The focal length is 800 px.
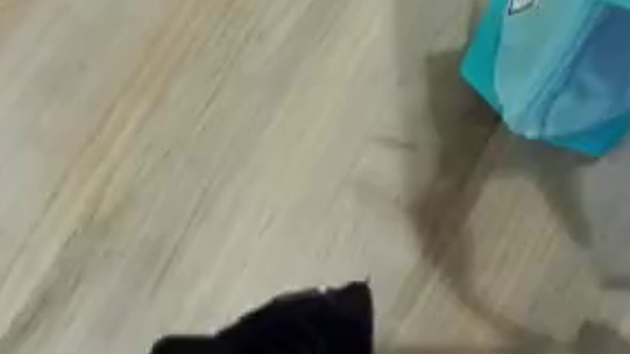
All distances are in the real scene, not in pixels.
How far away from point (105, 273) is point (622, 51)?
0.235 meters

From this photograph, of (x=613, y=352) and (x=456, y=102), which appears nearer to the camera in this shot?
(x=613, y=352)

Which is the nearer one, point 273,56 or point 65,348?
point 65,348

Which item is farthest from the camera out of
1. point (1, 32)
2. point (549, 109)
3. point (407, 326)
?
point (1, 32)

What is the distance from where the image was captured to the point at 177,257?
0.358m

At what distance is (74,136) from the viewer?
37.7 cm

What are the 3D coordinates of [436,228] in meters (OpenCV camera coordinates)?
(0.054, 0.023, 0.355)

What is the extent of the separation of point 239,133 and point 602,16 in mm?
166

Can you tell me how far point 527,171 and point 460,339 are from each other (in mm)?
82

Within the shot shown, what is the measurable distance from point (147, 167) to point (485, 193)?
0.153 metres

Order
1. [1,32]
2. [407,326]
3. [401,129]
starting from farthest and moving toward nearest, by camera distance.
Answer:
[1,32] → [401,129] → [407,326]

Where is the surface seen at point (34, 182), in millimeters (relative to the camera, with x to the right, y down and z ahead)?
(-125, 3, 372)

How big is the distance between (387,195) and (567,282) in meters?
0.088

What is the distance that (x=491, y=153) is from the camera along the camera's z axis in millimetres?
362

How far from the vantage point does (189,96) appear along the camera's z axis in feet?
1.242

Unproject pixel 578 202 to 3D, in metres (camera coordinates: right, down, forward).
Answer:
(0.118, 0.011, 0.354)

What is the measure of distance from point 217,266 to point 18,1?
15.9 centimetres

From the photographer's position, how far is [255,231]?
1.180ft

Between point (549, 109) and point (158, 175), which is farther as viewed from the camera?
point (158, 175)

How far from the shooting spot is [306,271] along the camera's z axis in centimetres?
35.3

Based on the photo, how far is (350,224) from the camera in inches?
14.07

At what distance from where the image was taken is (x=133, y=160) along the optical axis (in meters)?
0.372

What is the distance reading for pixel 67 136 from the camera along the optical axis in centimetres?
37.7
